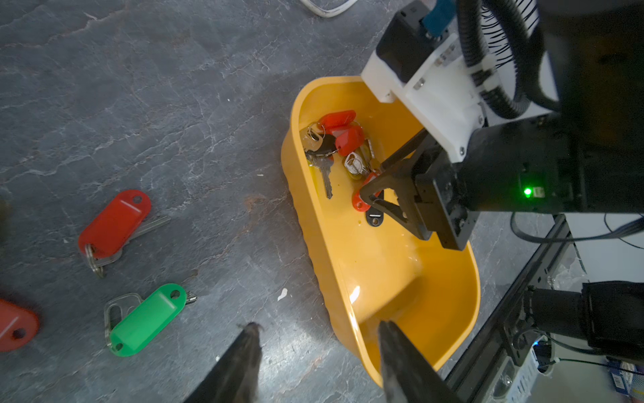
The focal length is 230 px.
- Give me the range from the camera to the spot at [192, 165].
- 188 mm.
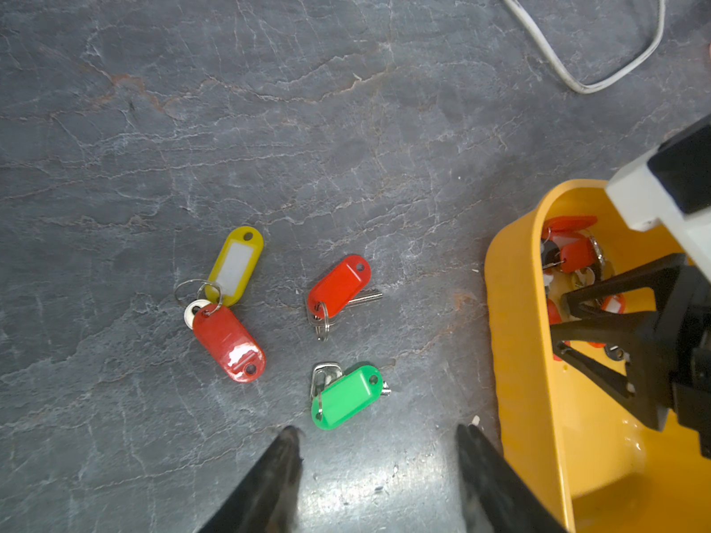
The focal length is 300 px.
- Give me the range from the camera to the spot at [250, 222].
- 198 mm.
